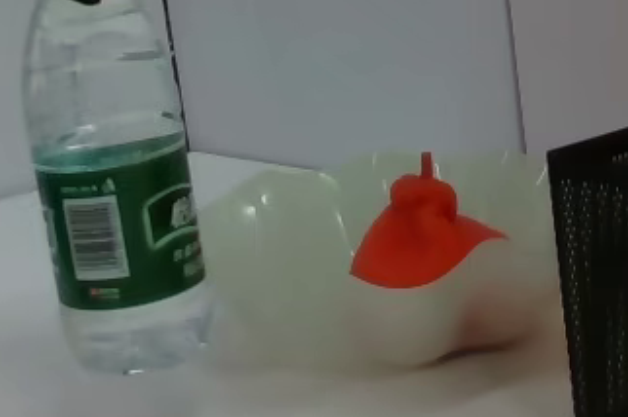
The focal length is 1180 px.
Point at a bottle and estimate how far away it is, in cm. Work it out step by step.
Pixel: (104, 127)
Opposite edges: (82, 4), (149, 368)
Size in the image = √((149 − 82)² + (368 − 4)²) = 370 px
Actual size ≈ 13.9 cm
Depth = focal length × actual size ÷ size in the image = 1180 × 13.9 ÷ 370 = 44.3 cm
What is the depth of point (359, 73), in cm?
86.2
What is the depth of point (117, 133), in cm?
43.4
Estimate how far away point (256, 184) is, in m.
0.651
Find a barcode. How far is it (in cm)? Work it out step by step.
Pixel: (92, 221)
Opposite edges: (89, 199), (103, 280)
Size in the image = √((103 − 89)² + (280 − 199)²) = 82 px
Actual size ≈ 3.1 cm
Depth = focal length × actual size ÷ size in the image = 1180 × 3.1 ÷ 82 = 44.6 cm
